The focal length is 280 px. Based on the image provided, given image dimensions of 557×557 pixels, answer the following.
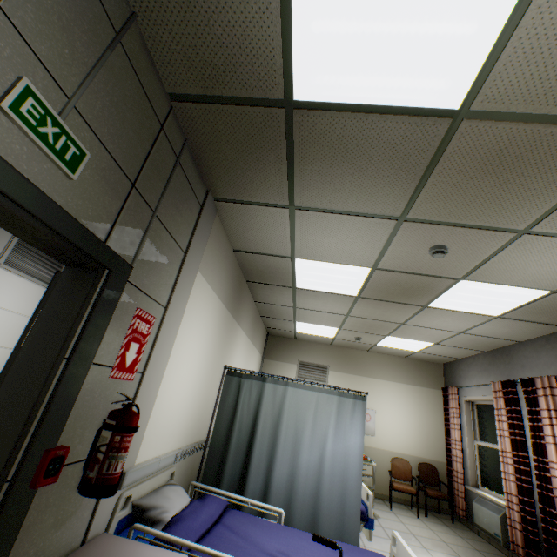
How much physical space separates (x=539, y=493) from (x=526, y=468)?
36cm

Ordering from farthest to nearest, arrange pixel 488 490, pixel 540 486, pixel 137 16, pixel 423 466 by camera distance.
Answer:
pixel 423 466 > pixel 488 490 > pixel 540 486 > pixel 137 16

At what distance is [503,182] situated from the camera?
77.4 inches

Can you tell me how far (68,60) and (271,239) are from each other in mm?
2285

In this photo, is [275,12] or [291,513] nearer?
[275,12]

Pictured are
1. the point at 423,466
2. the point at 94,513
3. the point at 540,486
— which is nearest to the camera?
the point at 94,513

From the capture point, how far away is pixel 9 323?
161 inches

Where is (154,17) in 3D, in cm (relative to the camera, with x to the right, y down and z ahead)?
(-64, -135, 144)

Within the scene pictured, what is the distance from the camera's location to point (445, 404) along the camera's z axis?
6.80 m

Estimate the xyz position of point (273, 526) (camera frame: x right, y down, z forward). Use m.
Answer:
(-0.04, 2.12, 2.38)

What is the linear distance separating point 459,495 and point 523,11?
763cm

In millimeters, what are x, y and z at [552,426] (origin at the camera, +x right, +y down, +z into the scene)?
(3824, 2073, 3891)

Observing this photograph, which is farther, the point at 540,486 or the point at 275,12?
the point at 540,486

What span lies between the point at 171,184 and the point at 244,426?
287 cm

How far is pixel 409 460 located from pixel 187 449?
6.12 meters

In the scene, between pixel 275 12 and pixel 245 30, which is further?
pixel 245 30

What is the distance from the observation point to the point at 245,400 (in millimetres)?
3494

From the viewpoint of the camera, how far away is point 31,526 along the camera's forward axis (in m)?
1.26

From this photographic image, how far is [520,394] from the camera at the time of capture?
15.5ft

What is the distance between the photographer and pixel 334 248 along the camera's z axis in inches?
125

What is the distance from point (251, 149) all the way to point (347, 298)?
302 cm

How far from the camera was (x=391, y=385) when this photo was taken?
24.1 feet

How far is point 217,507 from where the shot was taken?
238 cm
